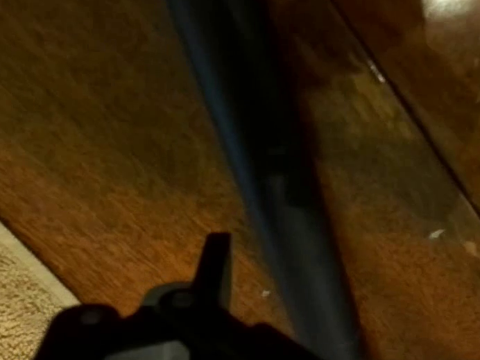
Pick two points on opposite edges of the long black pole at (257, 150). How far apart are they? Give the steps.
Physical size ≈ 2.6 cm
Edges: (229, 162), (303, 133)
Size in the image = √((303 - 229)² + (162 - 133)²) = 79 px
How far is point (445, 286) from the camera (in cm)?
19.9
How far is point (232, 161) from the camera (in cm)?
16.8
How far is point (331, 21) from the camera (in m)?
0.15
